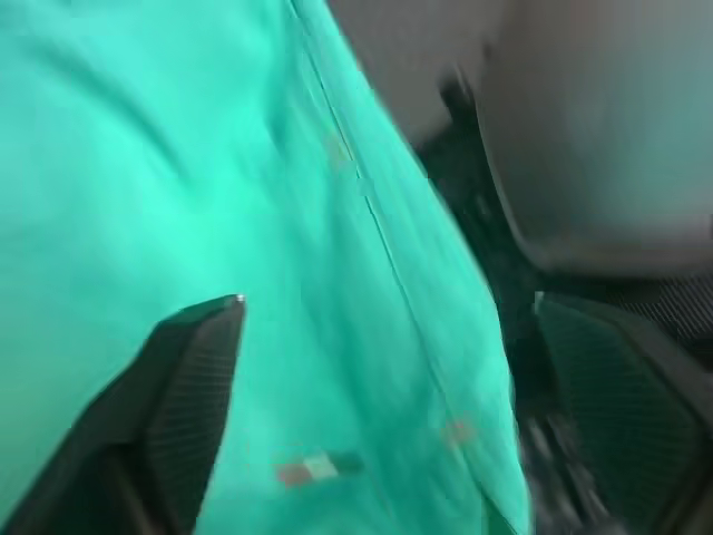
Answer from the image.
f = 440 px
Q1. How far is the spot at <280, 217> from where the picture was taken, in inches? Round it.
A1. Roughly 6 in

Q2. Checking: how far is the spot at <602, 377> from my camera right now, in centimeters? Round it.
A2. Roughly 8 cm

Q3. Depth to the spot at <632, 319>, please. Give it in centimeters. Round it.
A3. Roughly 8 cm

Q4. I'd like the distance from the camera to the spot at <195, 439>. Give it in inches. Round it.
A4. Roughly 3 in

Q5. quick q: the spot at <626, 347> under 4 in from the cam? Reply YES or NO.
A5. YES

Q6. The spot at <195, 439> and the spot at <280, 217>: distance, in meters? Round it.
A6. Roughly 0.10 m

